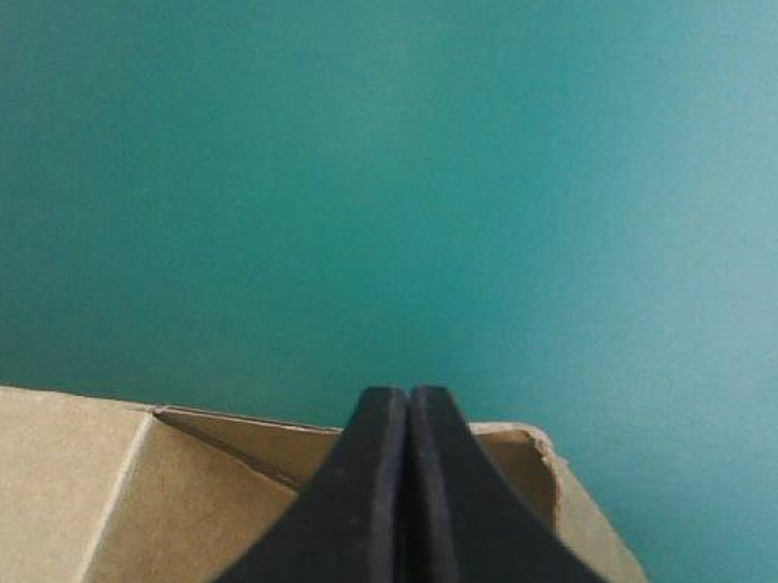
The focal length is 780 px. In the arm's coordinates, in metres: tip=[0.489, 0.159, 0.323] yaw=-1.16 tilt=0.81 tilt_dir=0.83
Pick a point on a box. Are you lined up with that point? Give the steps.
Box: pixel (57, 518)
Spot straight below the gripper: (613, 505)
Offset right in the image ≈ -0.119 m
Offset up in the image ≈ -0.011 m
Image right, in the arm's axes = (cos(yaw), sin(yaw)) = (cos(-1.16), sin(-1.16)) = (0.399, -0.917)
Image up, in the arm's axes = (-sin(yaw), cos(yaw)) = (0.917, 0.399)
Move = offset right * image right + offset up * image up = -0.119 * (0.399, -0.917) + (-0.011) * (0.917, 0.399) = (-0.058, 0.105) m
Target = tip + move = (0.489, 0.159) + (-0.058, 0.105) = (0.431, 0.264) m
Distance to move = sqrt((-0.058)^2 + 0.105^2) = 0.120 m
Lined up (within 0.02 m)? 0.120 >= 0.02, so no
